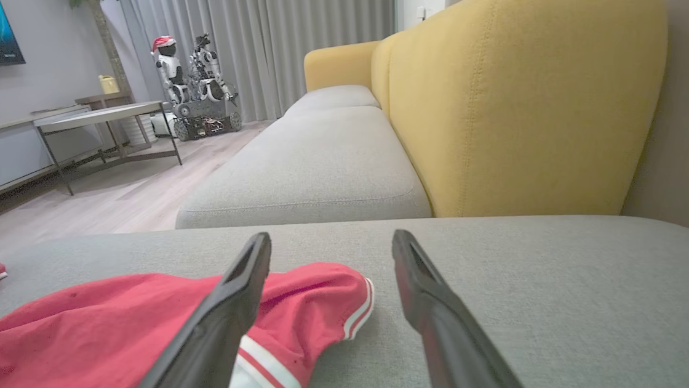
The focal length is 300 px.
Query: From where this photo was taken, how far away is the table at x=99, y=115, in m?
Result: 1.762
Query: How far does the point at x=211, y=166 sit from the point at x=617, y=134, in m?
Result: 2.174
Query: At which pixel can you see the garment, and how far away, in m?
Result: x=117, y=340, 0.220 meters
